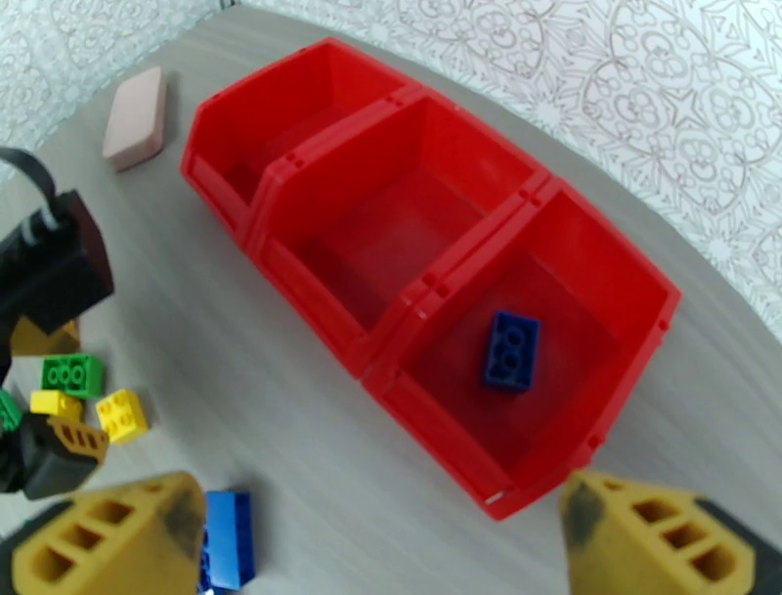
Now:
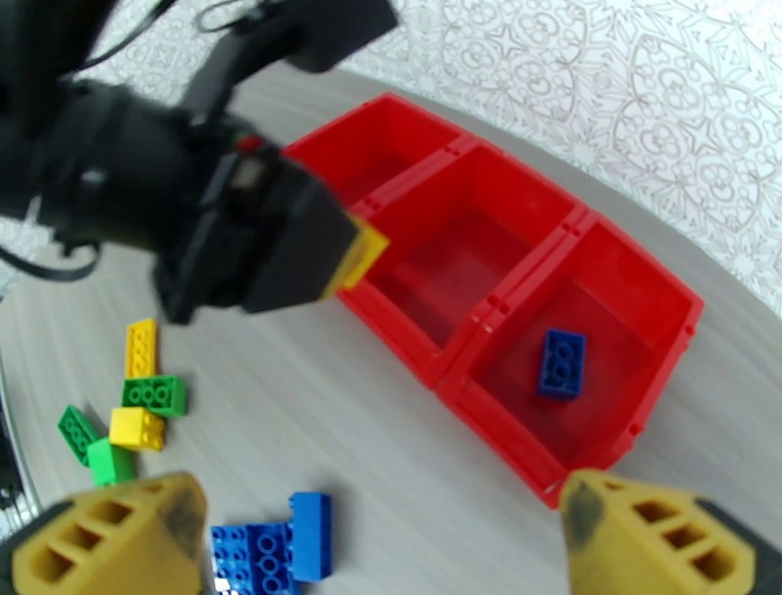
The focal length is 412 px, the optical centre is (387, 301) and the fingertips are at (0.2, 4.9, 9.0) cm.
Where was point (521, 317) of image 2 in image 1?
[465, 297]
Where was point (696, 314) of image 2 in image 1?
[672, 307]
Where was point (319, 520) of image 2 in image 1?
[234, 520]
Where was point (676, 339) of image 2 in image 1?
[649, 334]
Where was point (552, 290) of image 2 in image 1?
[504, 265]
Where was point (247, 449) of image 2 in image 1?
[163, 438]
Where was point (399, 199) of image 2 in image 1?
[327, 155]
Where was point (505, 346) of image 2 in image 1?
[445, 330]
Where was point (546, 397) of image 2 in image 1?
[492, 390]
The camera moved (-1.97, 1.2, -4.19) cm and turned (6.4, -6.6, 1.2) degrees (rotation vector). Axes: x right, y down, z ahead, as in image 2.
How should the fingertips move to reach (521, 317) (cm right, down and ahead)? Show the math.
Same point in image 1: (465, 297)
Lens distortion: small
Corrected for the turn = (465, 297) rotated by (-6.4, 6.6, -1.2) degrees = (516, 342)
Shift in y = 342 - 317 = 25 px
Pixels from centre = 342 - 301 = 41 px
Depth = (focal length * move down - pixels from centre * move ahead) / shift = (412 * 1.2 - 41 * (-4.19)) / 25 = (494.4 - (-171.79)) / 25 = 666.19 / 25 = 26.6 cm
Right of the camera ~ 9.0 cm
Down from the camera ~ 1.1 cm
From the fingertips = (right, down, depth) - fingertips = (9.0, 1.1, 26.6) - (0.2, 4.9, 9.0) = (8.8, -3.8, 17.6) cm
Is that point where the fingertips would close? no
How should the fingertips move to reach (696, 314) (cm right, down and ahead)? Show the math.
Same point in image 1: (672, 307)
Lens distortion: too large to triangulate
Depth ~ 22.7 cm
Right of the camera ~ 22.3 cm
Down from the camera ~ 1.0 cm
From the fingertips = (right, down, depth) - fingertips = (22.3, 1.0, 22.7) - (0.2, 4.9, 9.0) = (22.1, -3.9, 13.7) cm
Is that point where the fingertips would close? no
